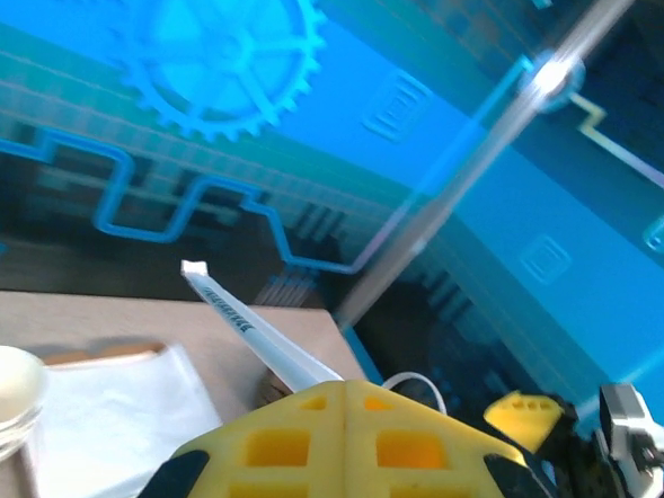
Quick sanity check: the spot at pixel (398, 33) more than 99 cm out from the camera? (Y/N) Answer: N
Quick sanity check: the spot at pixel (596, 92) more than 150 cm out from the camera? (Y/N) Answer: N
Quick sanity check: the spot at pixel (613, 256) more than 40 cm out from the camera? (Y/N) Answer: Y
Quick sanity check: the spot at pixel (528, 116) more than 190 cm out from the camera? (Y/N) Answer: N
Quick sanity check: the spot at pixel (655, 242) more than 43 cm out from the camera? (Y/N) Answer: Y
Quick sanity check: the spot at pixel (488, 184) more than 200 cm out from the camera? (Y/N) Answer: N
Find the depth of the spot at pixel (529, 296). Answer: About 86.6 cm
